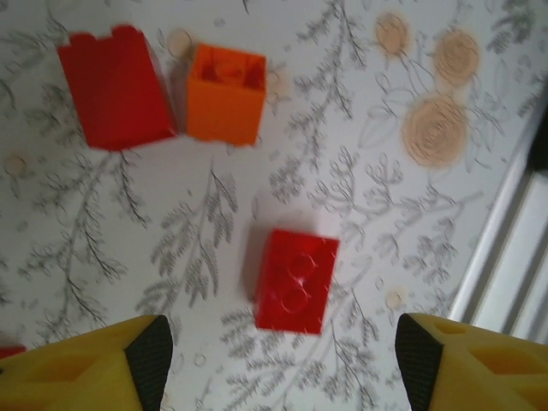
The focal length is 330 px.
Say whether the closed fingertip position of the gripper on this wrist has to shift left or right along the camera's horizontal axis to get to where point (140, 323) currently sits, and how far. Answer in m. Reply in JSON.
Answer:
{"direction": "left", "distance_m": 0.036}

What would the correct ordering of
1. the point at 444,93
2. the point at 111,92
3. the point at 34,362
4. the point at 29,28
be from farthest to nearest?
the point at 444,93 > the point at 29,28 > the point at 111,92 > the point at 34,362

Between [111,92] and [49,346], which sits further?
[111,92]

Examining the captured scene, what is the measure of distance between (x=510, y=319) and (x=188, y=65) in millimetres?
235

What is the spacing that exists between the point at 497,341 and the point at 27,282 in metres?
0.186

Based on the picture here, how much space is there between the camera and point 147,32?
0.153 metres

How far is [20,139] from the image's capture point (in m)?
0.150

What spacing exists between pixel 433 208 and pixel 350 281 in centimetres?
6.2

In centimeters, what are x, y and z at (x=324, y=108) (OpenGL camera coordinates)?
(2.5, 5.0, -17.0)

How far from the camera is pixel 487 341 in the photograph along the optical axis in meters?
0.071

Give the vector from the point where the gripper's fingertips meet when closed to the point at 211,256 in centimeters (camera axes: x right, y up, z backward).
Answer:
(-3.5, 0.9, -7.5)

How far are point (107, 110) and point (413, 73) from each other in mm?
150

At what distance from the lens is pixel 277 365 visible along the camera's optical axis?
0.181m

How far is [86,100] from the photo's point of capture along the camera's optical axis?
0.409 feet

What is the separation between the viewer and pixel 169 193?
163 mm

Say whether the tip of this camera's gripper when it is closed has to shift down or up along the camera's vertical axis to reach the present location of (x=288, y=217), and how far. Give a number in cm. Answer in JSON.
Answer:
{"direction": "up", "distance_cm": 2.9}

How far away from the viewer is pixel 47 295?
0.158 metres

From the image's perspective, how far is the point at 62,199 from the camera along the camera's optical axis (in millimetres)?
155

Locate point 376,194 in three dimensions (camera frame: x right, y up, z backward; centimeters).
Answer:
(5.4, 0.6, -18.0)

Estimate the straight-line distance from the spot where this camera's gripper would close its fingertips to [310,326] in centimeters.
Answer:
6.8

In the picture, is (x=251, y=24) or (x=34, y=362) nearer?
(x=34, y=362)

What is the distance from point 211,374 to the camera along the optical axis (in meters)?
0.176

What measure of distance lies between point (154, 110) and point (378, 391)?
0.628 ft

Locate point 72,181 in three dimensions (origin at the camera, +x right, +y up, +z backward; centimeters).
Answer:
(-9.6, 1.1, -15.5)

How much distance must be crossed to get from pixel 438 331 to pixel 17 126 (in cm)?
18.2

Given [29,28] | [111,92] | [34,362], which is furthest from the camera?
[29,28]
